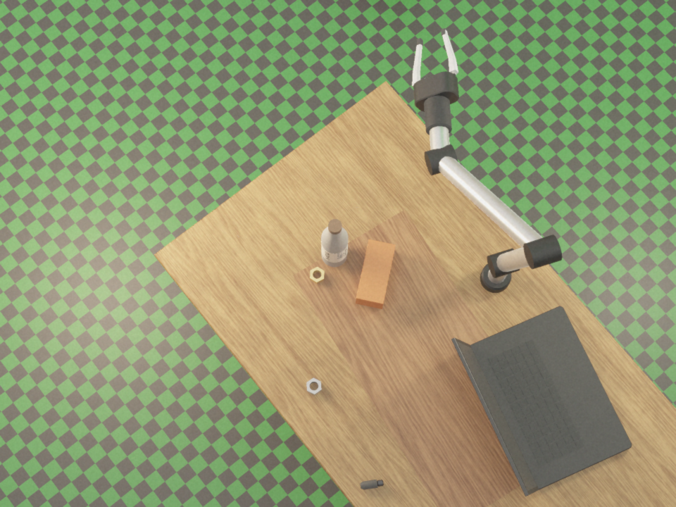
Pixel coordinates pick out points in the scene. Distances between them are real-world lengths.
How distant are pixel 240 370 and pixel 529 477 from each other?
3.571 ft

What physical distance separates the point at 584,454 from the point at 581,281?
924 millimetres

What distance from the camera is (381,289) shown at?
263.1 centimetres

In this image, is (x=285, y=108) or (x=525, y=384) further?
(x=285, y=108)

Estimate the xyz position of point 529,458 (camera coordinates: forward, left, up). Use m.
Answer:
(2.572, -0.425, -0.454)

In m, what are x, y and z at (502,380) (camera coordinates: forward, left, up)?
(2.618, -0.370, -0.286)

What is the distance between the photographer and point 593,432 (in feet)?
8.496

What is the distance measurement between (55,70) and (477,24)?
131.2cm

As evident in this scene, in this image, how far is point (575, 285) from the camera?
11.171 feet

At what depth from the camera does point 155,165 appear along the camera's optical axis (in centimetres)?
349.4

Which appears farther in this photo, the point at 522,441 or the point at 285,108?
the point at 285,108

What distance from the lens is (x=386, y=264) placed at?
2.647m

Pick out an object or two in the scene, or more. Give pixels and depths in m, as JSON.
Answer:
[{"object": "nut", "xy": [311, 382], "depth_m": 2.609}, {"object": "plug", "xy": [371, 484], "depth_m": 2.548}]

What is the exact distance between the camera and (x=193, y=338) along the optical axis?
3.352 meters

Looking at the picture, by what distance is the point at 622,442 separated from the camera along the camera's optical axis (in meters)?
2.584

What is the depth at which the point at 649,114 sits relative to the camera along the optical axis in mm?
3553

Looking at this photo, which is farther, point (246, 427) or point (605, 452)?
point (246, 427)

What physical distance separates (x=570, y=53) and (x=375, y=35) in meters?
0.608
